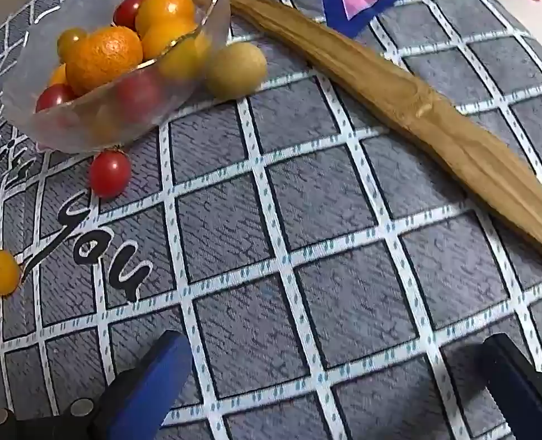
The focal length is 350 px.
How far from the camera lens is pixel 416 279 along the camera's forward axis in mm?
86

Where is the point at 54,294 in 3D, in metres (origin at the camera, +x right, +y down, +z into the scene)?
(-0.077, 0.024, 0.102)

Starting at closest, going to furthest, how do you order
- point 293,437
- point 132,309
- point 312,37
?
1. point 293,437
2. point 132,309
3. point 312,37

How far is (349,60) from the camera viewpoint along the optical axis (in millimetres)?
119

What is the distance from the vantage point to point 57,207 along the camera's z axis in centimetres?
11.6

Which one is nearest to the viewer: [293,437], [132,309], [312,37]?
[293,437]

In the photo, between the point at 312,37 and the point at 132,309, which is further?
the point at 312,37

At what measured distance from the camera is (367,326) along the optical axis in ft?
0.273

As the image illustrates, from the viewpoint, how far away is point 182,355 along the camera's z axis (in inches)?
3.36

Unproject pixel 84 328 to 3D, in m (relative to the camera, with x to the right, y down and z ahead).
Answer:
(-0.062, 0.033, 0.096)

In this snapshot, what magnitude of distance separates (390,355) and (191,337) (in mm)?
54

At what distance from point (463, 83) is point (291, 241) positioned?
8.9cm

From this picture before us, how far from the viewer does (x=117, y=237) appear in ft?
0.349

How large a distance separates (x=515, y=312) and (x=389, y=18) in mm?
130

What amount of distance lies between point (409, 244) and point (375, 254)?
0.010 meters

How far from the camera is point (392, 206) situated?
0.312ft

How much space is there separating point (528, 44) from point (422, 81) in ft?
0.224

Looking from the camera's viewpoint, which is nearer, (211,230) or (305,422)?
(305,422)

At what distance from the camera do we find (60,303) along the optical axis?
0.101 m

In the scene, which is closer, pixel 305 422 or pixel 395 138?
pixel 305 422

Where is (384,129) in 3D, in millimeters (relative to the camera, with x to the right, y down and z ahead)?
(36, -30, 107)

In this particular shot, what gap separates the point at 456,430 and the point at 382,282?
46mm

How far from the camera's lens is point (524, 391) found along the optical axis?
0.187ft
